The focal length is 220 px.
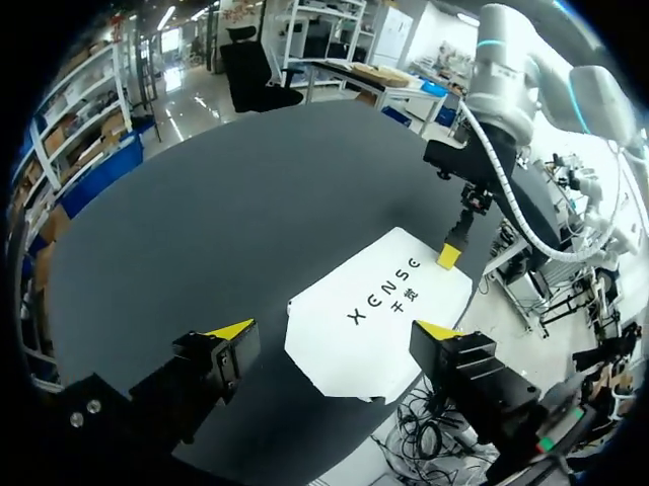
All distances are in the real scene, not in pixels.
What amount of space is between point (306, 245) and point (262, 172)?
0.604 ft

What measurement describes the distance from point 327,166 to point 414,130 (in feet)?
8.914

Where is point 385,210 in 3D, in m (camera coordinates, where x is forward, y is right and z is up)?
(0.383, 0.096, 0.074)

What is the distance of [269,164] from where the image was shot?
1.282 ft

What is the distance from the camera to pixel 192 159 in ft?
1.206

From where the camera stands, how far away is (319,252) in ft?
1.017

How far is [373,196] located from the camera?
1.295 feet

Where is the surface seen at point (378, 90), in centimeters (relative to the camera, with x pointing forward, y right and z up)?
(105.0, 28.4, 101.1)

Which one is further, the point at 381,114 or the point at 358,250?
the point at 381,114

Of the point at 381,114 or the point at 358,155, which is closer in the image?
the point at 358,155

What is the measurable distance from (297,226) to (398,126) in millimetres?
564

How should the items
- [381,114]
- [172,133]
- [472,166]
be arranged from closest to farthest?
[472,166]
[381,114]
[172,133]

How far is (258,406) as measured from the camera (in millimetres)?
188

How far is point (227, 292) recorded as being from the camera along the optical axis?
25.2cm

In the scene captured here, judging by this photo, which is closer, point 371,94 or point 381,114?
point 381,114

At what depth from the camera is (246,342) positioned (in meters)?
0.091

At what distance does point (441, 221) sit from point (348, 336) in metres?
0.322

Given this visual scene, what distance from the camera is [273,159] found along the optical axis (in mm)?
402

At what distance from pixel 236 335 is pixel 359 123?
2.157 ft

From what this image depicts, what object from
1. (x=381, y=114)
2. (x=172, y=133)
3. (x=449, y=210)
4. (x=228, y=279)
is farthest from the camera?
(x=172, y=133)

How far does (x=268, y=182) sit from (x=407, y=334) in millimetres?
331

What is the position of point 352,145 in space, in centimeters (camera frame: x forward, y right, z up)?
(48.2, 4.6, 26.0)

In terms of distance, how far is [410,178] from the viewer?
0.458 meters
